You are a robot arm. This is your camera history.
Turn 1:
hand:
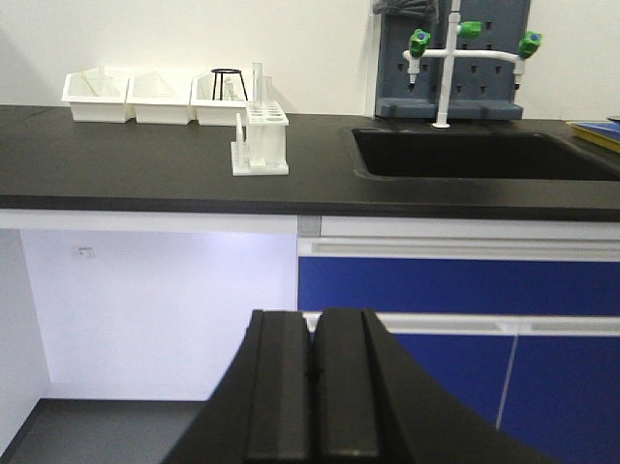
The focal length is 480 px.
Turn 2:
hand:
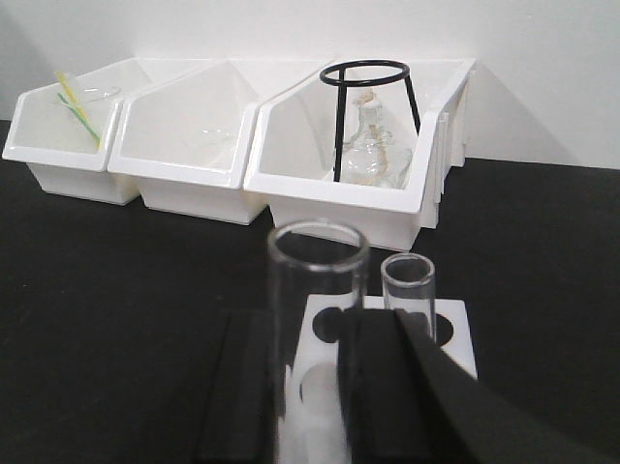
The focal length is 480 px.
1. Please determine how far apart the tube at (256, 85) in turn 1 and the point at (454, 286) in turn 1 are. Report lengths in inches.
They're about 20.9 in apart.
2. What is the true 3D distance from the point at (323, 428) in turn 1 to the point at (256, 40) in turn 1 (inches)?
Approximately 55.2 in.
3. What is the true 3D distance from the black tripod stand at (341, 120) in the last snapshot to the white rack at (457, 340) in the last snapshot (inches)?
About 9.0 in.
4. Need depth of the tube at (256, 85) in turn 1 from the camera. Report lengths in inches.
Estimated at 37.3 in.
